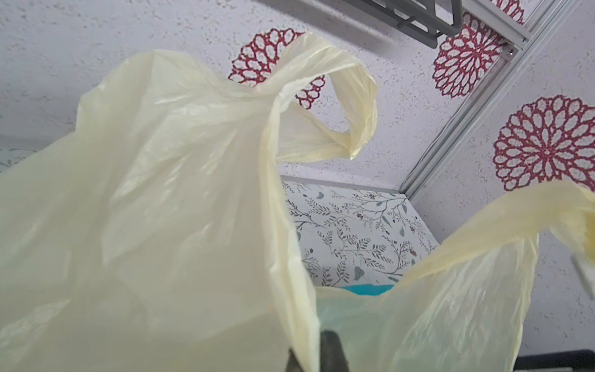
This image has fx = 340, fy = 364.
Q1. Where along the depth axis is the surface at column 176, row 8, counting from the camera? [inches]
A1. roughly 17.3 in

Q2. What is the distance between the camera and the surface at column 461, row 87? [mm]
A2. roughly 680 mm

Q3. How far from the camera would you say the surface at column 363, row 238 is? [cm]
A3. roughly 63.8 cm

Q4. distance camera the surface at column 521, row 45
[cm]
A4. roughly 61.1 cm

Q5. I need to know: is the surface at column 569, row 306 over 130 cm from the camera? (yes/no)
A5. no

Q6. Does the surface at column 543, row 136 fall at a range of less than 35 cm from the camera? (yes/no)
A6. no

